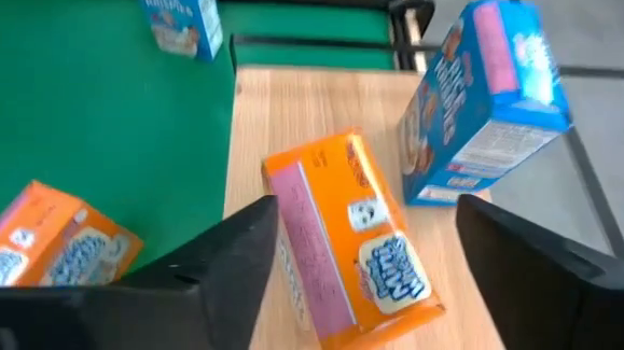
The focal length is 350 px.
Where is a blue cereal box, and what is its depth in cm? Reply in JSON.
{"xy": [487, 112], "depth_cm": 15.4}
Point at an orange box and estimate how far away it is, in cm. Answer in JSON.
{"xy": [66, 247], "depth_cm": 25.2}
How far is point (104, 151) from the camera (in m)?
0.389
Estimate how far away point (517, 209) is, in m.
1.383
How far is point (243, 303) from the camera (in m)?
0.078
